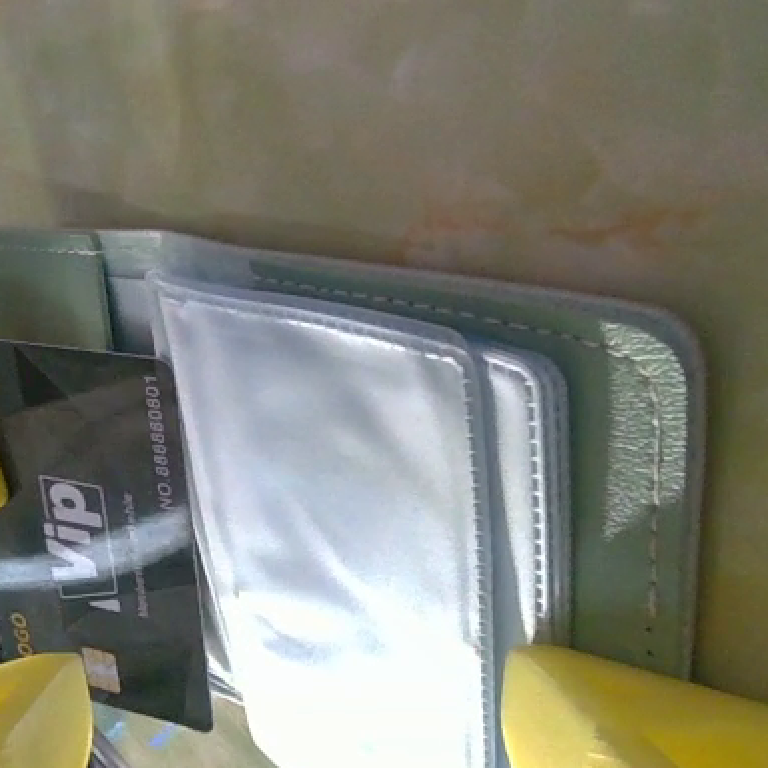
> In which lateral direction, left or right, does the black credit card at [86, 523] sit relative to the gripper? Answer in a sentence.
For alignment with the black credit card at [86, 523], the direction of travel is left.
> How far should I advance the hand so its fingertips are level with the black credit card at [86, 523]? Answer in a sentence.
The black credit card at [86, 523] lies ahead of the gripper tips, along the gripper axis, by 5.9 centimeters.
